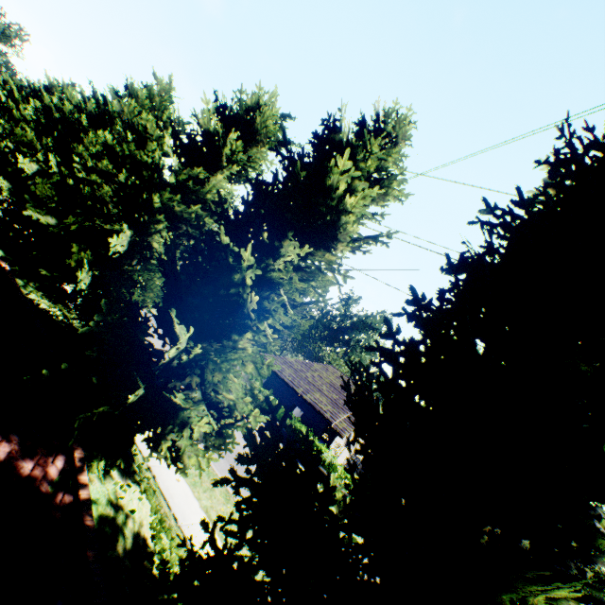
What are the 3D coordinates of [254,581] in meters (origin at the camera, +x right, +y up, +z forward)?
(-0.50, -2.93, 3.18)

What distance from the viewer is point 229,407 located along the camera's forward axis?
20.6 ft

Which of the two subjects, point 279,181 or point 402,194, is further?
point 402,194

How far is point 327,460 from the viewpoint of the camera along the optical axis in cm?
2080

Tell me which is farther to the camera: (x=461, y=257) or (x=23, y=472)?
(x=461, y=257)

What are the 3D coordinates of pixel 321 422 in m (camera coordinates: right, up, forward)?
(1.60, -9.90, 25.05)

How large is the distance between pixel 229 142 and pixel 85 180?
297 inches

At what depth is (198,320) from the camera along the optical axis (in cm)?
664

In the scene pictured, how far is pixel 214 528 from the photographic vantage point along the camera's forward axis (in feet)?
12.1

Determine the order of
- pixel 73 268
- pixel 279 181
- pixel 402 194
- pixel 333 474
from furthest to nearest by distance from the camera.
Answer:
1. pixel 73 268
2. pixel 402 194
3. pixel 279 181
4. pixel 333 474

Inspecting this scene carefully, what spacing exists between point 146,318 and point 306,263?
3828 millimetres

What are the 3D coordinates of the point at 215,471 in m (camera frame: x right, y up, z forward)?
(-2.94, -5.67, 10.17)

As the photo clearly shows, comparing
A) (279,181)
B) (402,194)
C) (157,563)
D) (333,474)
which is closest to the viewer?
(157,563)

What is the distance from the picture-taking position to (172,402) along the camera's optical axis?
543cm

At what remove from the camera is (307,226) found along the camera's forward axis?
7137 mm

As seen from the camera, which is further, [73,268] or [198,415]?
[73,268]

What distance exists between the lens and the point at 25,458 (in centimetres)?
428

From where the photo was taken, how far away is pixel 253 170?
11.4 meters

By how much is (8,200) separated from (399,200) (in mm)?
20489

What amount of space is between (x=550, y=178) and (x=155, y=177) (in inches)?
380

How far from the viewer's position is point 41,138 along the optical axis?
19875 mm

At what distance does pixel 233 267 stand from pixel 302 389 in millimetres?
23256

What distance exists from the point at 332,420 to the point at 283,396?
5.07 meters
